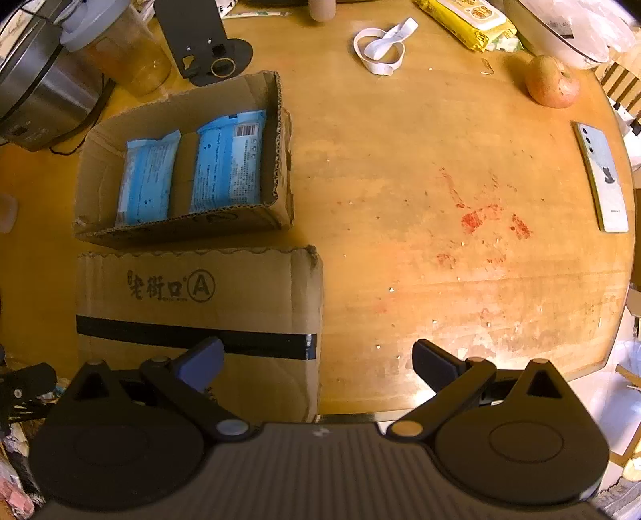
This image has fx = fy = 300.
What's the distance from my viewpoint to the surface at [193, 355]? (Unit: centimeters) Number only.
Answer: 10.0
The surface at [320, 114] from the counter seen at [400, 180], distance? (Unit: centimeters) Number only.
Answer: 11.3
How far away from the viewer does the counter seen at [400, 180] sit? (Unit: centimeters) Number only.
Answer: 28.0
Compute the depth of the surface at [315, 45] in camera coordinates. (Unit: centimeters) Number only.
Answer: 29.8
how far is it the surface at [341, 389] to the surface at [315, 45]
(Unit: centimeters) Number only.
Answer: 40.2
Say the depth of the surface at [154, 57]. (Unit: centimeters) Number only.
Answer: 25.3
